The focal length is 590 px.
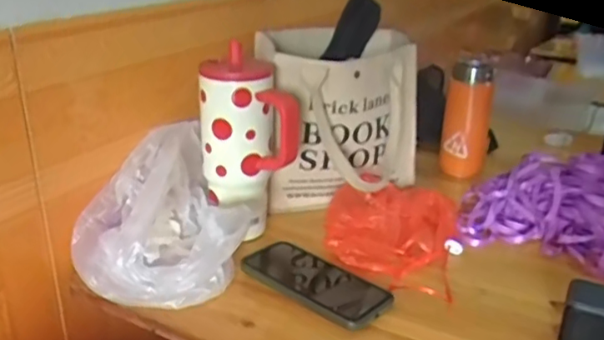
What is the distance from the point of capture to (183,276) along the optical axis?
22.00 inches

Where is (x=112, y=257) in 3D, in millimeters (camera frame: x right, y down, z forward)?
(-197, 92, 611)

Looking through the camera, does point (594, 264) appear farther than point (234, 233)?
Yes

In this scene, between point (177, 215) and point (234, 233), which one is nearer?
point (234, 233)

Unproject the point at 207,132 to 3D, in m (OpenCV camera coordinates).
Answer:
(-0.113, -0.045, 0.700)

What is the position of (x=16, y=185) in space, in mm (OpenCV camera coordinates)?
(-295, 16, 606)

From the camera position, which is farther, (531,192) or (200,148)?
(531,192)

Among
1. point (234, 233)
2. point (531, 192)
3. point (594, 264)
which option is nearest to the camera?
point (234, 233)

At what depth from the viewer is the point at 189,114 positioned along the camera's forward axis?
2.609ft

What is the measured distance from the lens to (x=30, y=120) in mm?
606

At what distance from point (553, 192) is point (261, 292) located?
423 mm

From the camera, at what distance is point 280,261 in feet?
2.763

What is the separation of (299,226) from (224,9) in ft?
0.993

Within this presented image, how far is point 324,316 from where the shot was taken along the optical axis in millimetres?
593

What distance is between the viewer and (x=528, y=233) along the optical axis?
754mm

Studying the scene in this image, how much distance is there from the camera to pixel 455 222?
2.536 ft

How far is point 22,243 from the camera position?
0.623 m

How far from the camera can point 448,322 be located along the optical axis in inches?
22.91

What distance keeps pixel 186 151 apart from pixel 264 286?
214 millimetres

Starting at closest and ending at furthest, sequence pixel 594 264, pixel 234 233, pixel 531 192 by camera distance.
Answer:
pixel 234 233 → pixel 594 264 → pixel 531 192

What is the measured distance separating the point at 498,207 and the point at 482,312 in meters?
0.249

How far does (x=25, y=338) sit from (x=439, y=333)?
444mm

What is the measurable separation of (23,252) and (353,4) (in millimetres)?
509
